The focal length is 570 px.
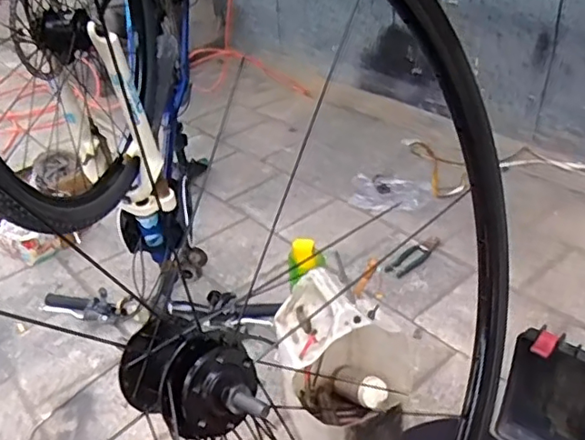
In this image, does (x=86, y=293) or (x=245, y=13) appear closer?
(x=86, y=293)

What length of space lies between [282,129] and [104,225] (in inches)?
27.02

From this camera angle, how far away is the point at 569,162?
5.683ft

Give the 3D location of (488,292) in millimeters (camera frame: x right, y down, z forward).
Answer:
(171, 63, 496)

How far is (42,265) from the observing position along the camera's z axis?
155.8 cm

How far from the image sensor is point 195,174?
1.89 metres

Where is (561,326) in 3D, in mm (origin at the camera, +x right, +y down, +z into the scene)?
(586, 232, 1234)

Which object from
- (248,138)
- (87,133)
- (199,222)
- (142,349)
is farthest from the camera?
(248,138)

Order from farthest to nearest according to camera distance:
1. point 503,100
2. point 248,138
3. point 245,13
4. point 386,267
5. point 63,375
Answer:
point 245,13
point 248,138
point 503,100
point 386,267
point 63,375

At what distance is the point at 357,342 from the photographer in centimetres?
111.4

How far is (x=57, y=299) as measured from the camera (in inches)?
54.87

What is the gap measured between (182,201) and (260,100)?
1144 millimetres

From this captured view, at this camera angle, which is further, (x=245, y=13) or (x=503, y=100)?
(x=245, y=13)

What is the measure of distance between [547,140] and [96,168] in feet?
4.50

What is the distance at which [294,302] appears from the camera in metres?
0.97

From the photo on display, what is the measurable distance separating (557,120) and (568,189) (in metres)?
0.22

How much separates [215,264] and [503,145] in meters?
1.01

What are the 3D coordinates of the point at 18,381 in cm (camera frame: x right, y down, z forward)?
(-56.9, 33.5, 117.7)

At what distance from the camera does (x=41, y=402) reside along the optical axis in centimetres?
113.6

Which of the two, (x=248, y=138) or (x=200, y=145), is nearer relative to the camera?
(x=200, y=145)

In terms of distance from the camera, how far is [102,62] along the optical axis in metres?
0.95

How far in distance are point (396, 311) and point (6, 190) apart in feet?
2.95

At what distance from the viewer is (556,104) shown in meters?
1.73
